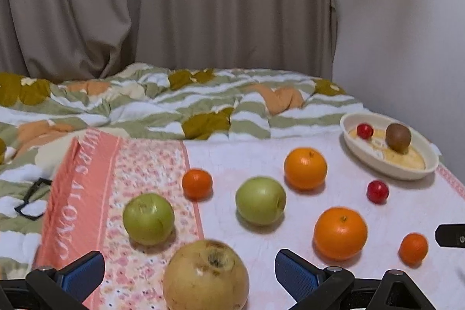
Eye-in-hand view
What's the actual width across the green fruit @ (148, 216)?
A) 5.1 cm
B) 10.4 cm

A

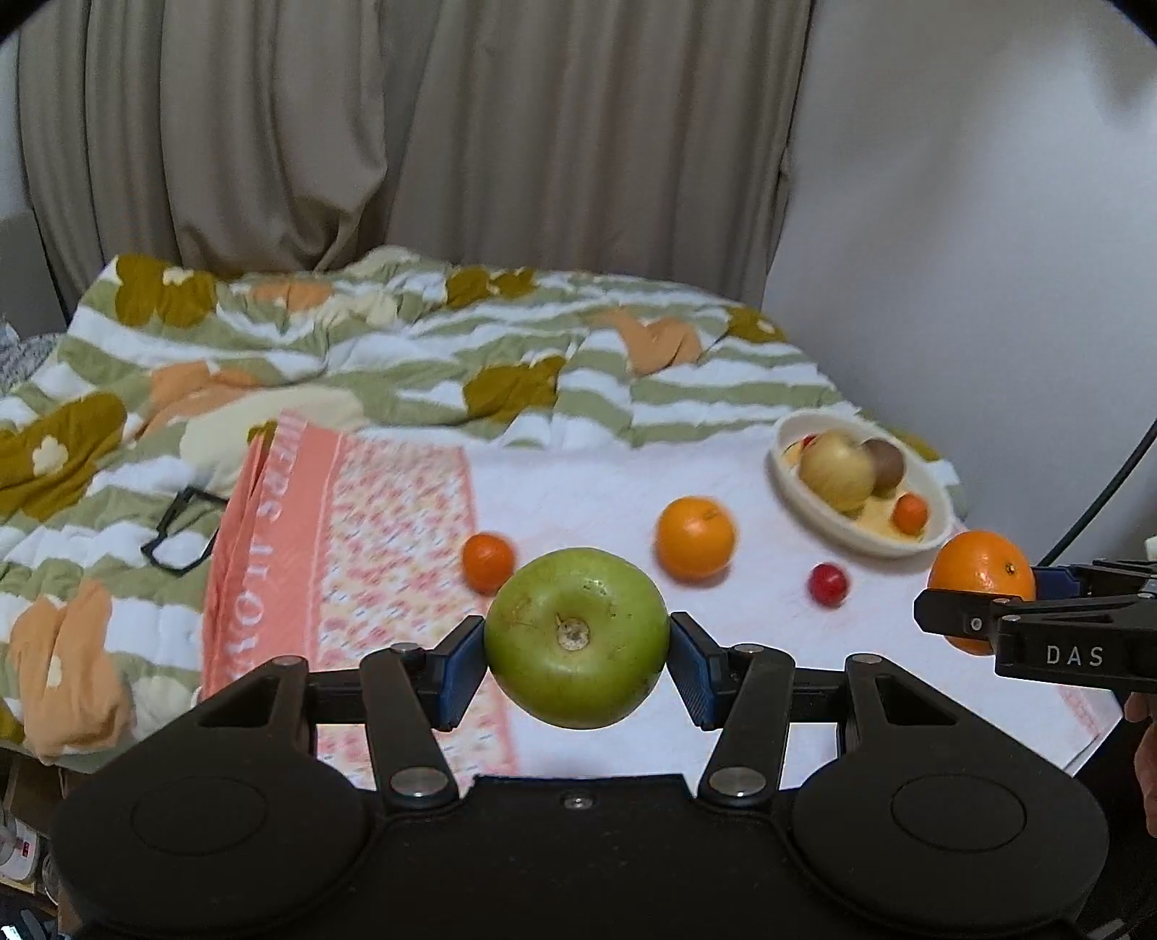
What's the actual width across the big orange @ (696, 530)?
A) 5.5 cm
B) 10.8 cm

A

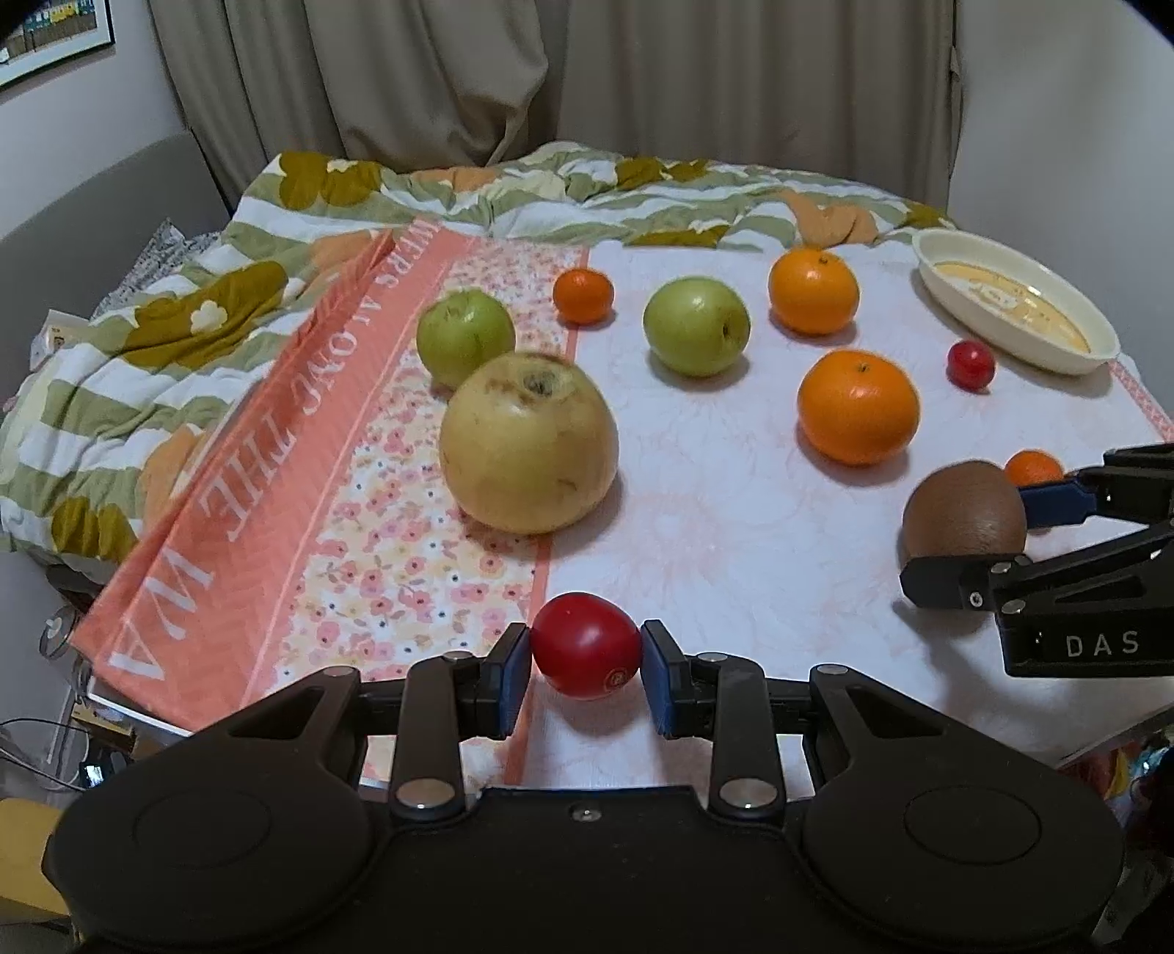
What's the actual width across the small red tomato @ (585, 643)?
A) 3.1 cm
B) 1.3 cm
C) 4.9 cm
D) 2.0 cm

A

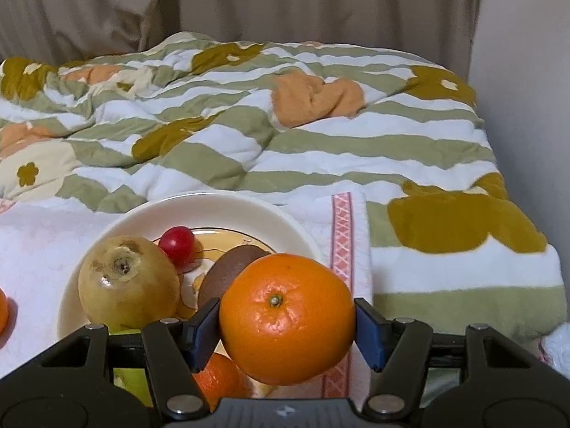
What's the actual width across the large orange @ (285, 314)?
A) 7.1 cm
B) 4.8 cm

B

